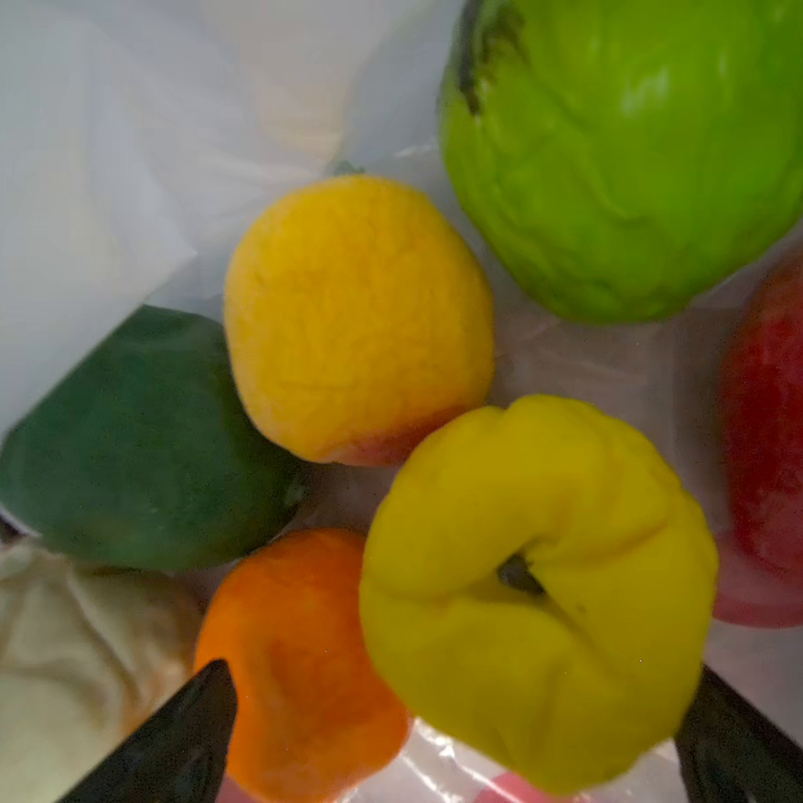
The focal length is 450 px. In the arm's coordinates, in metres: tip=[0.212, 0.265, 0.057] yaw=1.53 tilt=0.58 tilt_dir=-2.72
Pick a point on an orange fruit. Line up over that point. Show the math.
Orange fruit: at (291, 661)
Where the gripper would land: (438, 677)
Error right in the image ≈ -0.032 m
Error up in the image ≈ 0.002 m
Image right, in the arm's axes = (cos(yaw), sin(yaw)) = (cos(1.53), sin(1.53)) = (0.041, 0.999)
Image up, in the arm's axes = (-sin(yaw), cos(yaw)) = (-0.999, 0.041)
Move = error right × image right + error up × image up = -0.032 × (0.041, 0.999) + 0.002 × (-0.999, 0.041) = (-0.003, -0.032) m
Goal = tip + move = (0.212, 0.265) + (-0.003, -0.032) = (0.209, 0.233) m
Length of the move = √((-0.003)² + (-0.032)²) = 0.032 m
Lined up before moving (within 0.02 m)? 0.032 ≥ 0.02, so no
